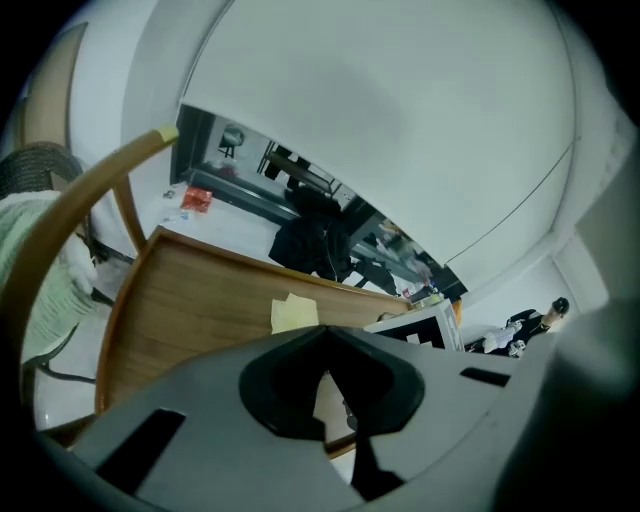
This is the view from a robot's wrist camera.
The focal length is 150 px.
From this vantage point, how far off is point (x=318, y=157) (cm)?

About 43.7 centimetres.

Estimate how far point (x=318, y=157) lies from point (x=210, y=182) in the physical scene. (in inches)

19.9 inches

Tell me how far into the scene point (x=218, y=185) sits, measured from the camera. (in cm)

About 57.0 centimetres from the camera.

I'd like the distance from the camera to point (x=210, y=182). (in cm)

Roughly 55.0 centimetres from the viewpoint.

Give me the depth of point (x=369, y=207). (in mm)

Close to 722 millimetres.

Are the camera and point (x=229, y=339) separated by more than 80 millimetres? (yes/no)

yes

